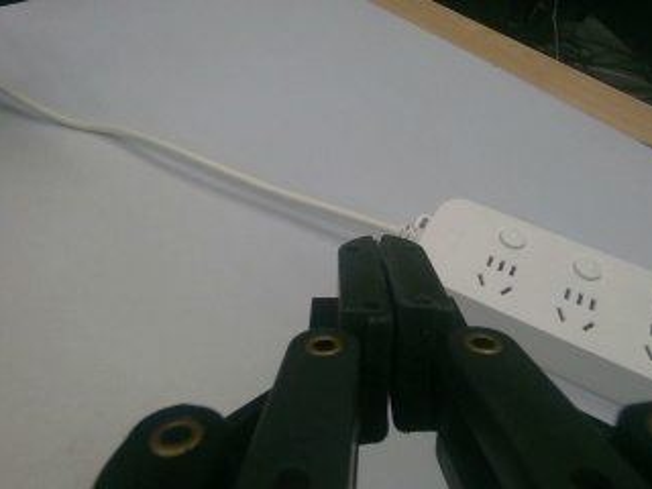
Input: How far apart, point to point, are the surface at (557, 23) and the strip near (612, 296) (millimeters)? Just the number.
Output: 2140
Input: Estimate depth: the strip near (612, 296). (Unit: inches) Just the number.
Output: 8.8
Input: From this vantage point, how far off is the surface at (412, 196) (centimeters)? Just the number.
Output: 31.0
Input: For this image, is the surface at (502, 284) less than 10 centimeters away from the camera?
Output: No
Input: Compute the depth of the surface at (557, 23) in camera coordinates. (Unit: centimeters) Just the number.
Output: 191.2
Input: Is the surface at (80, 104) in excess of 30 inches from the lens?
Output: No
